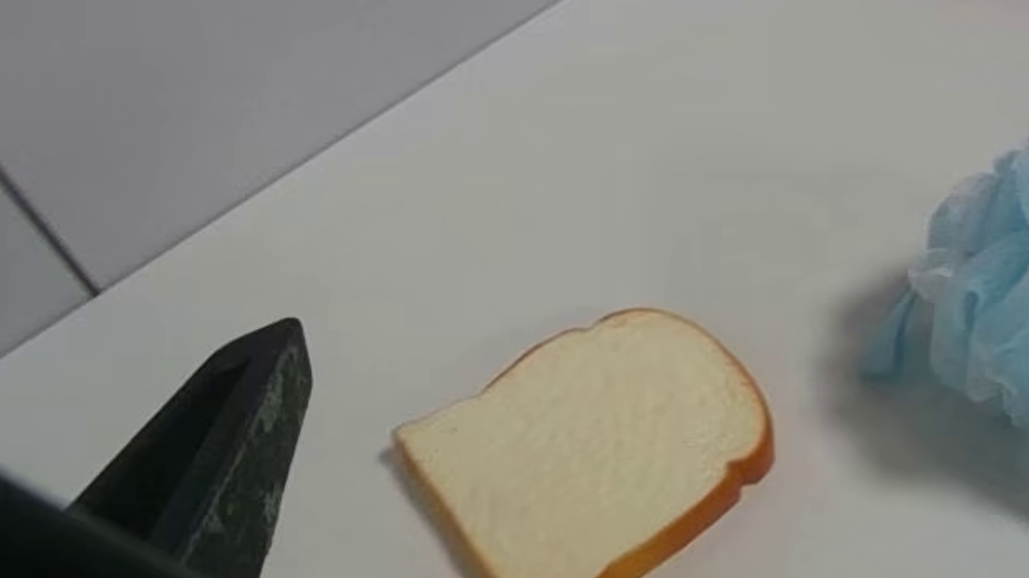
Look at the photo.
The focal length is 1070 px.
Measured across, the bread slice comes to 13.4 cm.
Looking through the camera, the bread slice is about 42.2 cm away.
